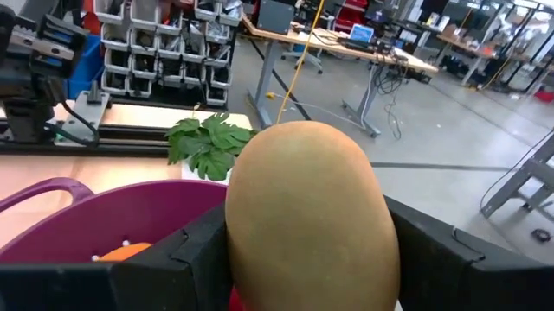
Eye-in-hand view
I'd like the distance from the camera to the surface at (116, 42). [feet] -> Depth: 5.8 ft.
Note to self: check how much farther the surface at (533, 203) is from the camera than the surface at (213, 24). [feet] -> 1.0 ft more distance.
Need depth of the surface at (336, 66) from the camera. [feet] -> Depth: 15.4 ft.
Can you tell me which is farther away, the brown-green kiwi at (308, 215) or the surface at (64, 197)? -> The more distant is the surface at (64, 197).
Does the camera see the surface at (533, 180) at a greater distance than the surface at (268, 249)? (Y/N) -> Y
What's the distance between the surface at (336, 66) and the surface at (268, 249)? [feet] -> About 16.3 ft apart.
how far the brown-green kiwi at (308, 215) from the surface at (213, 24)
[feet] -> Close to 6.7 ft.
